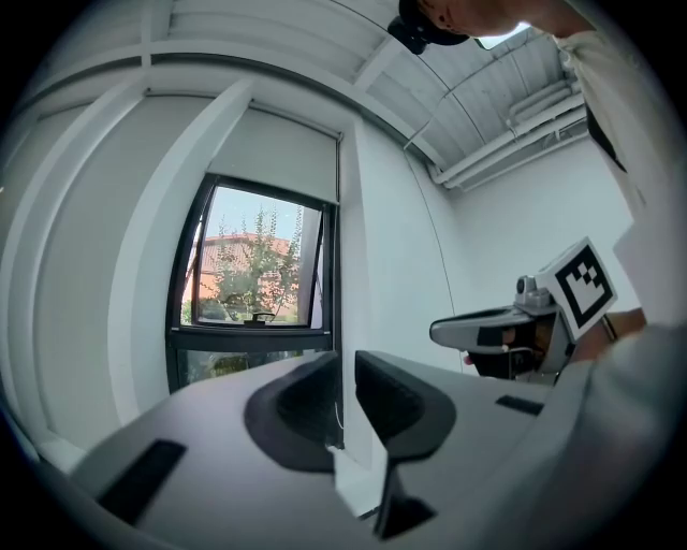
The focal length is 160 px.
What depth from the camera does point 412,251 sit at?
0.878m

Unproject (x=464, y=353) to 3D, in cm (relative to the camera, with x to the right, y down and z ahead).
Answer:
(91.9, 61.7, 100.3)

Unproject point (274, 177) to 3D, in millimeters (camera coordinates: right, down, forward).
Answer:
(-372, -509, 742)

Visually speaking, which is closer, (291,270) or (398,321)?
(398,321)

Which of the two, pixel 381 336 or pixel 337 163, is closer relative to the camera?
pixel 381 336

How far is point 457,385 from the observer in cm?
5.4

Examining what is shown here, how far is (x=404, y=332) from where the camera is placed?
69.6 centimetres

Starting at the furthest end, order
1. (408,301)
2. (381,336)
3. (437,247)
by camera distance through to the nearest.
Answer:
(437,247) → (408,301) → (381,336)

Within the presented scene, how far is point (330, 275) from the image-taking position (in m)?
0.858

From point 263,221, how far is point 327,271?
47.4 centimetres

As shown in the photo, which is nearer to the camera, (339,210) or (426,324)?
(426,324)

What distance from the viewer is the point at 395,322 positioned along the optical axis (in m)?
0.678

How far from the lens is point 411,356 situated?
0.692 m

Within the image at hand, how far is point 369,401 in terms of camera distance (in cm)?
8.7

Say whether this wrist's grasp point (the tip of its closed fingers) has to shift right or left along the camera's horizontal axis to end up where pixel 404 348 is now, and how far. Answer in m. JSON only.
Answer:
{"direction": "right", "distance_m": 0.263}

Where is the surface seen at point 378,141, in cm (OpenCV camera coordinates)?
(26.7, -105.7, 106.1)

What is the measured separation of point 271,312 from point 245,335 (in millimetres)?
282

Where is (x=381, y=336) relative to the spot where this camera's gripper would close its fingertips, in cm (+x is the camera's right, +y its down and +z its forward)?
(14.1, 20.1, 50.9)

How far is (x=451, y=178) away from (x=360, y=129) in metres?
1.200

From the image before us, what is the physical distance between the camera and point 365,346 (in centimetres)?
61.7

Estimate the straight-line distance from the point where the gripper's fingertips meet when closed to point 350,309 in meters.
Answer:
0.639

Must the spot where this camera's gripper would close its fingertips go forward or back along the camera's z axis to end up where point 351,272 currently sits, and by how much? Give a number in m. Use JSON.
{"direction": "forward", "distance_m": 0.659}

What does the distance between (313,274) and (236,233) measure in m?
0.508

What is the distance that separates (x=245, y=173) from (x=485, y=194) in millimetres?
2234

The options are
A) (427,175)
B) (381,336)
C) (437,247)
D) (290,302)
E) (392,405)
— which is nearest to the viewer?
(392,405)

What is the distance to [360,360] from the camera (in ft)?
0.324

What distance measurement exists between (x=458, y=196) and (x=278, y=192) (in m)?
2.014
